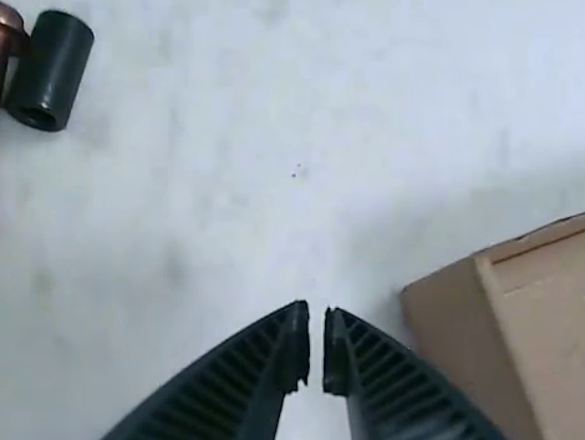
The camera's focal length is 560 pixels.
From the viewpoint of this photo, the sleeve near <50, 69> is 7 inches away.
The real-world distance between point <176, 262> and point <410, 312> is approximately 3 inches.
The distance between the camera and point <332, 136> comes out to 8 inches.
From the lens, point <173, 389> is about 4 inches away.
The z-distance from the camera to point <400, 278> is 8 inches.
From where the picture was taken, point <243, 66> is about 8 inches away.
